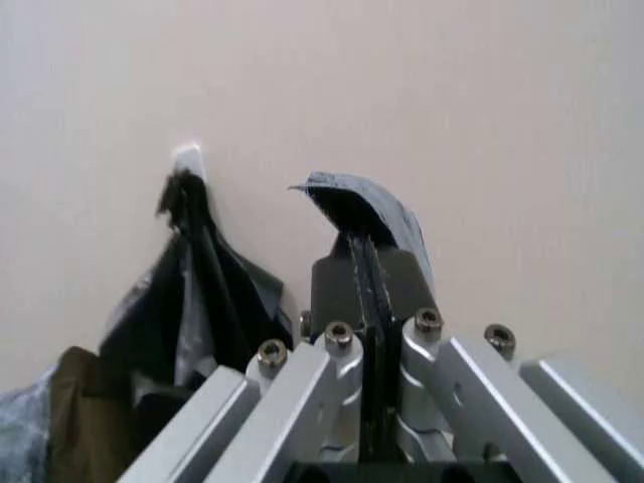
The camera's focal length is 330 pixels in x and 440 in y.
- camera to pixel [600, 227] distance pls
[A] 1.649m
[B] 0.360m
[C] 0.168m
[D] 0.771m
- [B] 0.360m
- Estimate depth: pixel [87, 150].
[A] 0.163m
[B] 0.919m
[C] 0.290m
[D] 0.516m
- [D] 0.516m
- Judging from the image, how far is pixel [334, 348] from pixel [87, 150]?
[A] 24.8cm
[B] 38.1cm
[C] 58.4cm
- [C] 58.4cm
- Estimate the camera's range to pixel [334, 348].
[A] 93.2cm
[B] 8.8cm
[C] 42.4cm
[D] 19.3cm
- [B] 8.8cm
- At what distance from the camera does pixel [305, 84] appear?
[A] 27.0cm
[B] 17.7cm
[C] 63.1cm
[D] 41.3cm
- [D] 41.3cm
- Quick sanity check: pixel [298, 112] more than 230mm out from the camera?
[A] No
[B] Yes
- [B] Yes
